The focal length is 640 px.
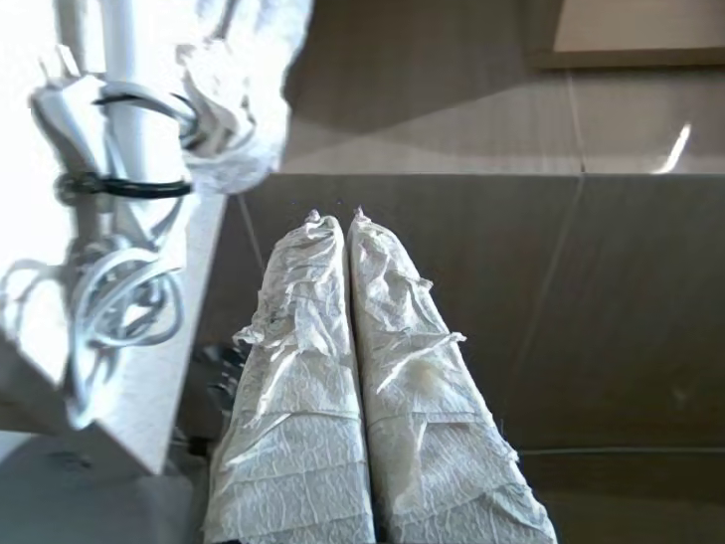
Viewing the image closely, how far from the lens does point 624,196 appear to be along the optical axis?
552 mm

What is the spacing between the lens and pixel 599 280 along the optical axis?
63.5 centimetres

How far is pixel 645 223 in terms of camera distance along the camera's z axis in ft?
1.88

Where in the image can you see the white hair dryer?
(117,105)

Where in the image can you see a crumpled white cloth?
(256,67)

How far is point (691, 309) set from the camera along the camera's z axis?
651mm

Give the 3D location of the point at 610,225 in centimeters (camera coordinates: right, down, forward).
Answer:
(20.8, -4.0, 57.6)

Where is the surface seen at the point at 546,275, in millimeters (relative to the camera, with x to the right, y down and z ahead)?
(171, 4, 634)

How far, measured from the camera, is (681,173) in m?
0.53

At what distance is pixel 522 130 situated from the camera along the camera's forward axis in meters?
0.57

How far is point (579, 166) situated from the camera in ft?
1.78

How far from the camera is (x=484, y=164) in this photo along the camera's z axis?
0.55 metres
